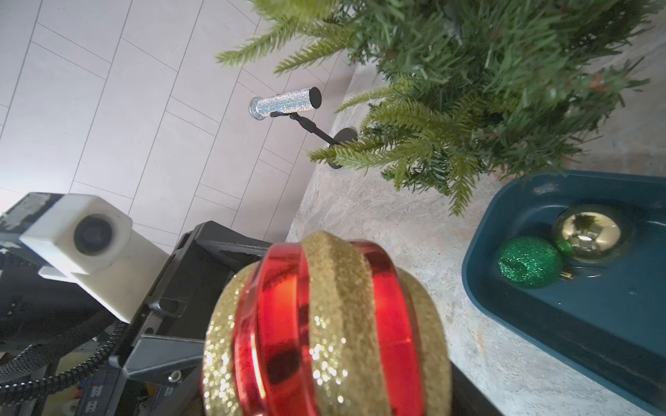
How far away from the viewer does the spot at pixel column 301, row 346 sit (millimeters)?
63

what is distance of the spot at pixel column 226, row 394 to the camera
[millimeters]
65

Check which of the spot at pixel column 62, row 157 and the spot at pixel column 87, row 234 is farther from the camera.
spot at pixel column 62, row 157

